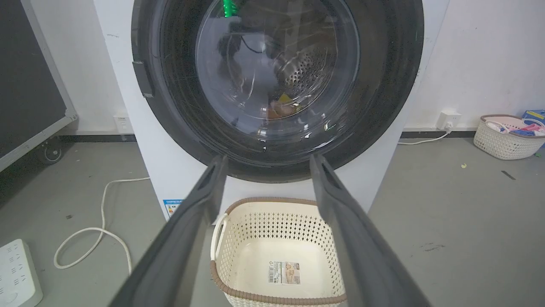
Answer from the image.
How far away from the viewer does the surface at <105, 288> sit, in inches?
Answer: Approximately 19.5 inches.
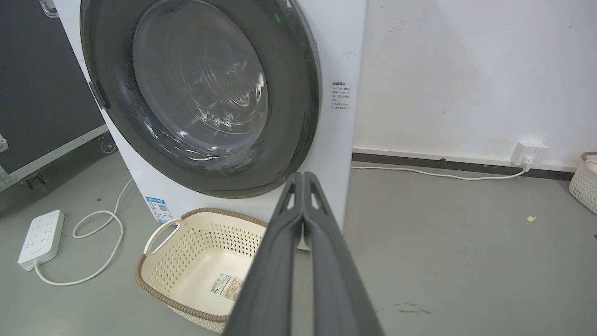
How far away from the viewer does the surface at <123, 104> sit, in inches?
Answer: Approximately 19.4 inches.
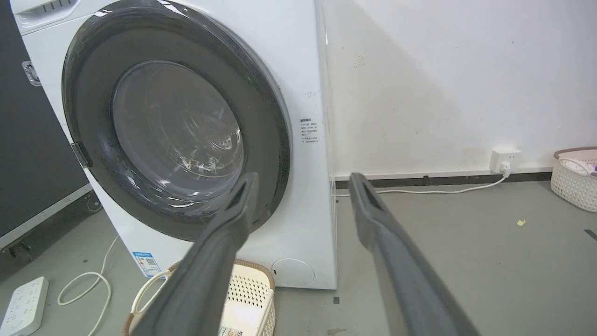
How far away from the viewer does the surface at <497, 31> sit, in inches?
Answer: Approximately 28.7 inches.
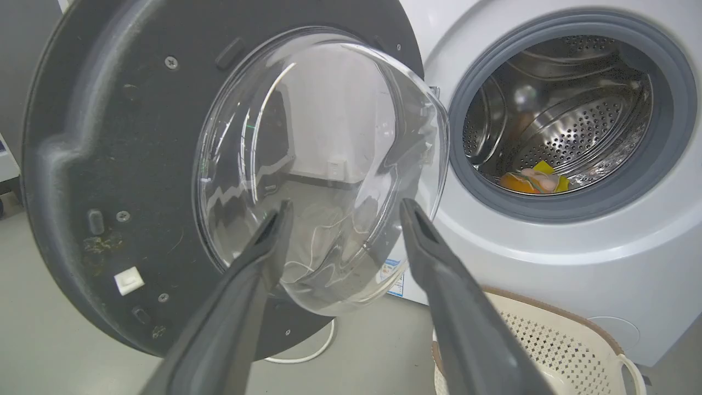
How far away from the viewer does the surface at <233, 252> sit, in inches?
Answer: Approximately 8.8 inches.
